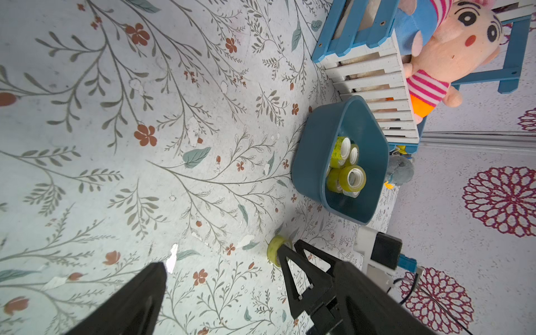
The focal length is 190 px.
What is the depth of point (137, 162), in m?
0.166
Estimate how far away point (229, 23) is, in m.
0.198
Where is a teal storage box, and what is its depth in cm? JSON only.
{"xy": [352, 119], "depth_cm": 34.2}
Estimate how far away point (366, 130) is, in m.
0.366
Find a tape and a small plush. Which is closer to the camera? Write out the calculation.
Tape: at (352, 177), depth ≈ 38.1 cm
Small plush: at (462, 45), depth ≈ 29.6 cm
Compare the depths: 29.6 < 38.1
Closer: small plush
